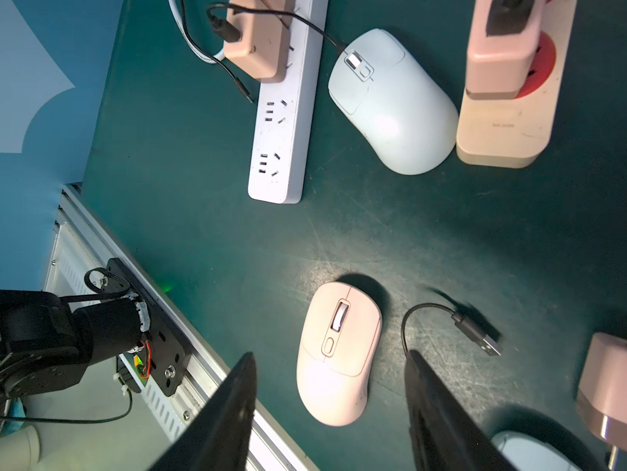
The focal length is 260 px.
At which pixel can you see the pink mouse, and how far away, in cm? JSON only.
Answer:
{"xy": [333, 391], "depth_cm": 19.4}

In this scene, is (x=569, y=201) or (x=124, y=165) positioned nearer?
(x=569, y=201)

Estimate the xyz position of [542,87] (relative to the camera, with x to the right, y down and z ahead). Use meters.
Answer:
(0.124, -0.075, 0.134)

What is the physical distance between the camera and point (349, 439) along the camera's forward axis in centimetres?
22.5

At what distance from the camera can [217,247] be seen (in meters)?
0.301

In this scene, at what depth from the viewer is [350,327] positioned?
191 millimetres

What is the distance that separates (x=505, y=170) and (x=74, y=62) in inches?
23.02

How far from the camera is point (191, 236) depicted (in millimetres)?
323

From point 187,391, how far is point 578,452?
353 mm

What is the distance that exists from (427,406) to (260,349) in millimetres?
226

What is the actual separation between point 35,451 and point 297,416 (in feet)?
2.091

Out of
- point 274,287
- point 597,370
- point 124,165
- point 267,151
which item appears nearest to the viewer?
point 597,370

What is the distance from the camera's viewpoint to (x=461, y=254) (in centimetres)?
18.1

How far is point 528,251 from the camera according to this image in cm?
16.2

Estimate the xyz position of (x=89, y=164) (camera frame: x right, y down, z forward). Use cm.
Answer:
(-37.4, -11.1, 45.3)

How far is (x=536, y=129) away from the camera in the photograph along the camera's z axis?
0.449 ft

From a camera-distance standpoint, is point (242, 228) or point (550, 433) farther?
point (242, 228)

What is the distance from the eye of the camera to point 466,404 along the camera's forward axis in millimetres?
182
